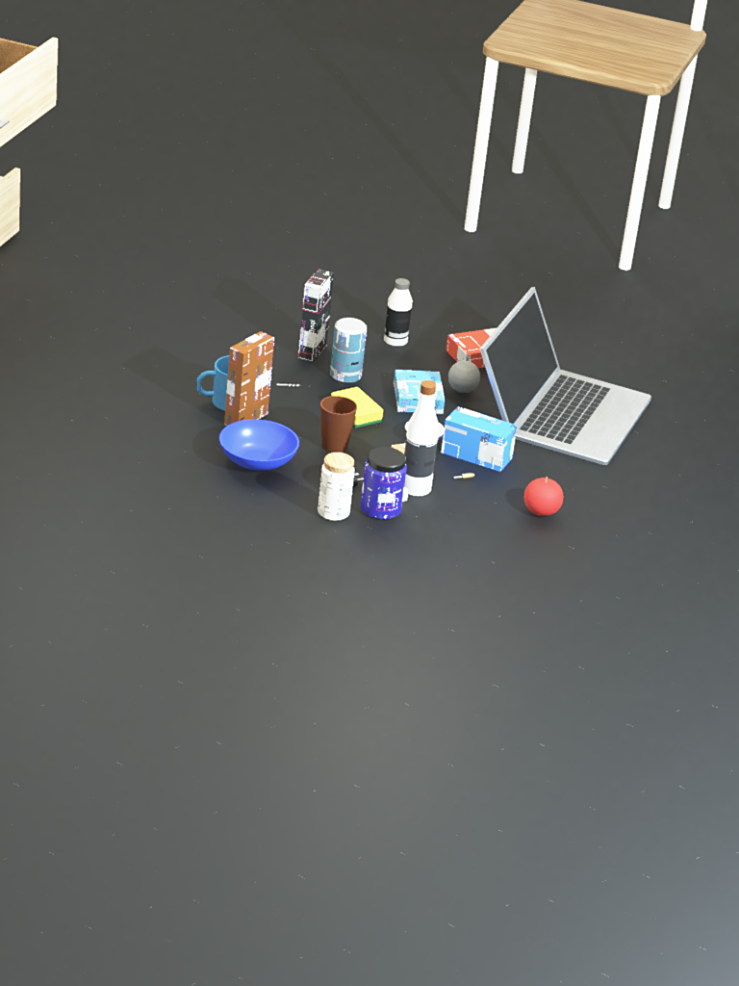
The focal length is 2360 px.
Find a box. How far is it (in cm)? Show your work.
Position in the image: (249, 378)
Edges: (245, 418), (252, 336)
Size in the image = √((252 − 245)² + (418 − 336)²) = 82 px
Actual size ≈ 16.8 cm
Distance from the camera = focal length × actual size ÷ size in the image = 2360 × 16.8 ÷ 82 = 483.5 cm
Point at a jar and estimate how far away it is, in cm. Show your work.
Position in the image: (336, 486)
Edges: (332, 520), (340, 452)
Size in the image = √((340 − 332)² + (520 − 452)²) = 68 px
Actual size ≈ 13.0 cm
Distance from the camera = focal length × actual size ÷ size in the image = 2360 × 13.0 ÷ 68 = 451.2 cm
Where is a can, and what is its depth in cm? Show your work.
Position in the image: (347, 350)
Edges: (345, 382), (351, 318)
Size in the image = √((351 − 345)² + (382 − 318)²) = 64 px
Actual size ≈ 13.4 cm
Distance from the camera = focal length × actual size ÷ size in the image = 2360 × 13.4 ÷ 64 = 494.1 cm
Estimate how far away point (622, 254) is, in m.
5.454
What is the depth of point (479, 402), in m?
4.875
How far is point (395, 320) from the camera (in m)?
5.017
